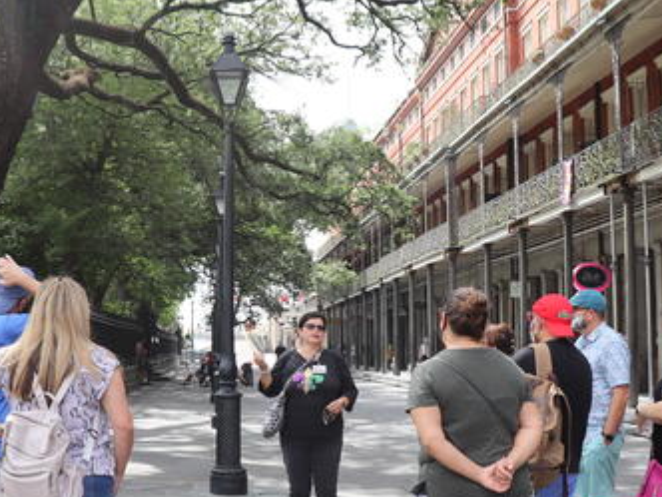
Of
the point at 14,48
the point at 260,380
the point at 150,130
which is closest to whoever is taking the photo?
the point at 260,380

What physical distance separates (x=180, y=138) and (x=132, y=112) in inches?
133

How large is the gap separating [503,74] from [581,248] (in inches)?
507

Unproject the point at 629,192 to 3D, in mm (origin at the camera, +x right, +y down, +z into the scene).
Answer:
(6186, -1153, 22420)

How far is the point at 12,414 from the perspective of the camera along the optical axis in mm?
4127

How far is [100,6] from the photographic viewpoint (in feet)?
86.9

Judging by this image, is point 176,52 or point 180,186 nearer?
point 176,52

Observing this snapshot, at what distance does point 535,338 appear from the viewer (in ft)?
18.8

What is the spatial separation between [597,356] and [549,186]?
21.7 m

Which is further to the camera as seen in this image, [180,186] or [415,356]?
[415,356]

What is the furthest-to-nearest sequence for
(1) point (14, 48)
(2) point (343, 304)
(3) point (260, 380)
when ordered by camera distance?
(2) point (343, 304) → (1) point (14, 48) → (3) point (260, 380)

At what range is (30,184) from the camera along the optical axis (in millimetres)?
26439

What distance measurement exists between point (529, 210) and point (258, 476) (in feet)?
60.8

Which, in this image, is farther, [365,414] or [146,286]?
[146,286]

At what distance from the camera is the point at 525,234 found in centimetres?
2913

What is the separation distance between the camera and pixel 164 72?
20.4 meters

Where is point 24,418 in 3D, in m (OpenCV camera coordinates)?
(-1.18, 0.65, 4.09)

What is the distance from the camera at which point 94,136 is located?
26.4m

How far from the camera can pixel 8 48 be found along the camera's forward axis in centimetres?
1473

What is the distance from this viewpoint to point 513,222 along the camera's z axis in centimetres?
2979

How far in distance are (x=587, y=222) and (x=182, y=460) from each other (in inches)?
736

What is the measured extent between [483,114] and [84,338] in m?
29.8

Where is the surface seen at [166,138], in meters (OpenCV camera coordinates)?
(-4.26, -2.83, 27.74)
